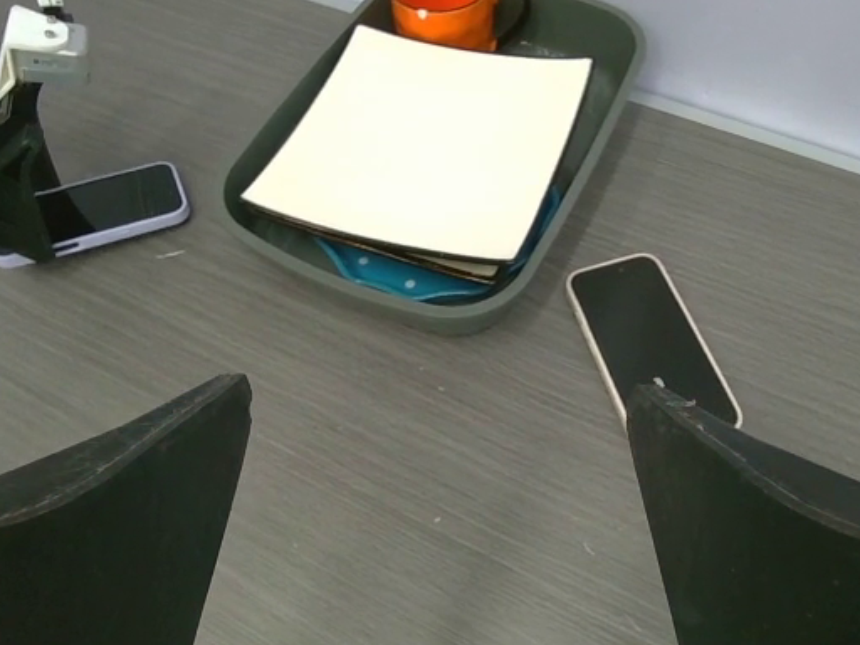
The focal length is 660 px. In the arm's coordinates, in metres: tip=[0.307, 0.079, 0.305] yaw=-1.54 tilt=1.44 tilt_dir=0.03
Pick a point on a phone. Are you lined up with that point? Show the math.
Phone: at (644, 340)
Spot straight below the gripper: (462, 607)
Gap right in the image ~ 0.130 m
Gap up in the image ~ 0.171 m
Image right, in the arm's axes = (cos(yaw), sin(yaw)) = (cos(-1.54), sin(-1.54)) = (0.031, -1.000)
Image up, in the arm's axes = (-sin(yaw), cos(yaw)) = (1.000, 0.031)
Move = gap right * image right + gap up * image up = 0.130 * (0.031, -1.000) + 0.171 * (1.000, 0.031) = (0.175, -0.125) m
Goal = tip + move = (0.307, 0.079) + (0.175, -0.125) = (0.482, -0.046) m
Length of the move = sqrt(0.175**2 + (-0.125)**2) = 0.215 m
Lined up (within 0.02 m)? 0.215 >= 0.02, so no
